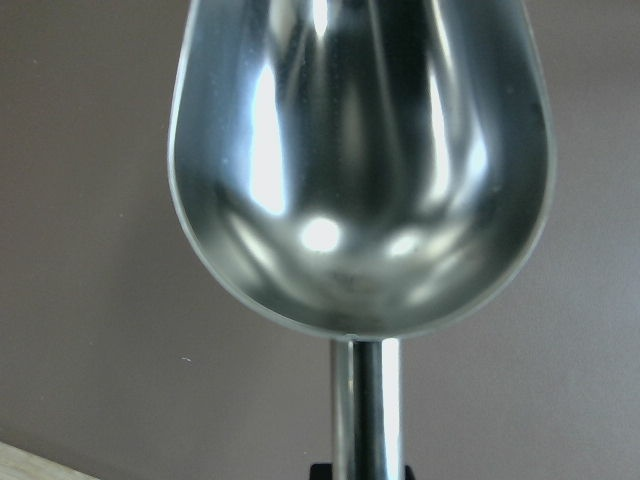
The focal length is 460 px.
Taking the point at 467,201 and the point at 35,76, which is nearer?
the point at 467,201

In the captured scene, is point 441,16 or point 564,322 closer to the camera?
point 441,16

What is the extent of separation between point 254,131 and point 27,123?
0.212 metres

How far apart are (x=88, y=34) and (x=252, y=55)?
0.191m

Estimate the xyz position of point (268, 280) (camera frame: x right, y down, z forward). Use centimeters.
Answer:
(-1.5, 1.2, 13.1)

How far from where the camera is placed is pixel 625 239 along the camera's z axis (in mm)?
307

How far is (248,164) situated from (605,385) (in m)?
0.310

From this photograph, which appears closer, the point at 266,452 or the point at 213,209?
the point at 213,209

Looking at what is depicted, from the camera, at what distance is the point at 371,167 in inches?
5.26

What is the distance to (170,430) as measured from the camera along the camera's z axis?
301mm

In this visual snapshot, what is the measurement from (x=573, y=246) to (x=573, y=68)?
11.4 centimetres

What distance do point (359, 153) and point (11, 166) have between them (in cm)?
24.4

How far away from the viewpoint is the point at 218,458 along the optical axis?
0.306 m

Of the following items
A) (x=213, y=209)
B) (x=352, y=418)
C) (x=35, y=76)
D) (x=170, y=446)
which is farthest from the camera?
(x=170, y=446)

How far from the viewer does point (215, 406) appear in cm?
30.1

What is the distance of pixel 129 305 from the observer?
0.953 feet

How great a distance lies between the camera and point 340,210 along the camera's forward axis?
0.440ft

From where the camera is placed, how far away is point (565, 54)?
29.0 centimetres

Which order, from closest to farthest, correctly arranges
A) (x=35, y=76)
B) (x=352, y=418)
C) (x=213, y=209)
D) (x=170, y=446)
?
1. (x=352, y=418)
2. (x=213, y=209)
3. (x=35, y=76)
4. (x=170, y=446)

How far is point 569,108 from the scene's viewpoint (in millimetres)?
294

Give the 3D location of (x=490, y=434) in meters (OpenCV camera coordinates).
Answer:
(0.116, 0.134, 0.317)

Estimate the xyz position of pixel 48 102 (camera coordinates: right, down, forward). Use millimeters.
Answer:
(-162, -81, 274)
